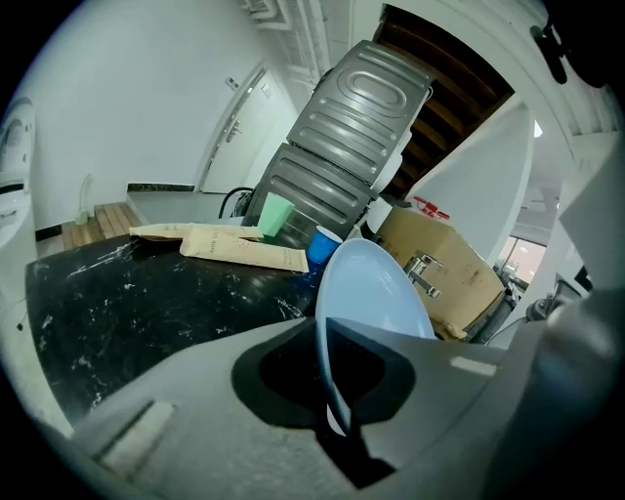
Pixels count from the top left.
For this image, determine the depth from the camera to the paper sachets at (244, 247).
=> 198 millimeters.
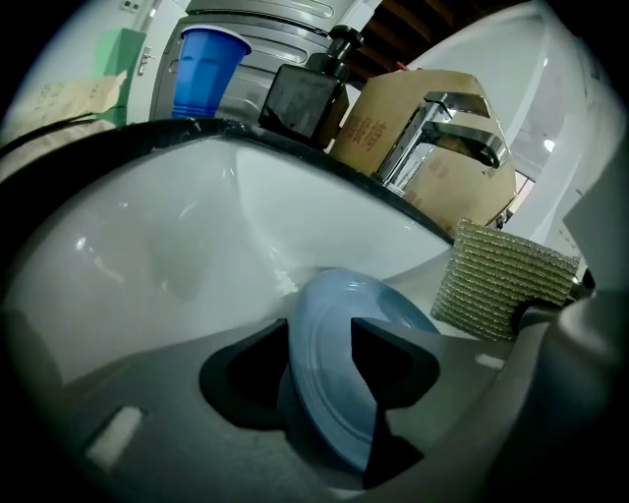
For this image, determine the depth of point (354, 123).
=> 438 millimeters.
